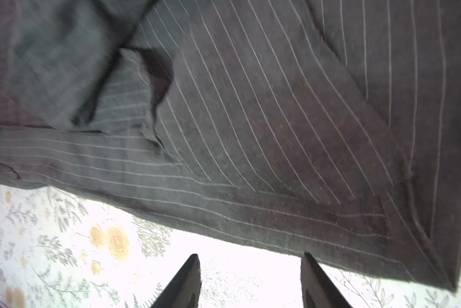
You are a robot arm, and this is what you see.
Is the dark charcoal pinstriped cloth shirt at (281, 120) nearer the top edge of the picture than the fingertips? Yes.
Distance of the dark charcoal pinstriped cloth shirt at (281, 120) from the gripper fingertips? Something like 3.2 inches.
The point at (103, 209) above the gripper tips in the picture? Yes.
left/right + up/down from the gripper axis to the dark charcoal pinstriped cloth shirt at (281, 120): You'd move 0.9 inches right and 2.0 inches up.
